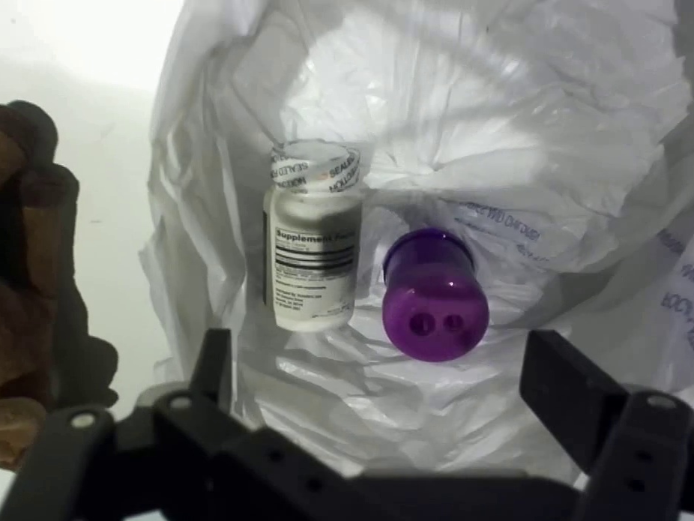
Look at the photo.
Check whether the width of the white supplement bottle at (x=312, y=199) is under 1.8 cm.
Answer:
Nope.
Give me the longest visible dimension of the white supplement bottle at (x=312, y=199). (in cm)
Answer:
Roughly 8.9 cm.
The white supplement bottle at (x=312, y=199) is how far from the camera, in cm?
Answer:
I'd estimate 23.5 cm.
